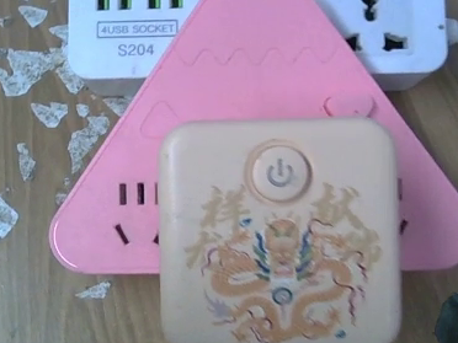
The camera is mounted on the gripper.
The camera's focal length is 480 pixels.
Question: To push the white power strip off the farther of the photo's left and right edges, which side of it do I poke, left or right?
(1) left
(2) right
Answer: 2

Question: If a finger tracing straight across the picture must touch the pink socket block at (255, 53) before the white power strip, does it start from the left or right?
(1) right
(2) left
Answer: 2

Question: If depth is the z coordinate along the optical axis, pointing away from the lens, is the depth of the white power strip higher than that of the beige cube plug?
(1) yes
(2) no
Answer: 1

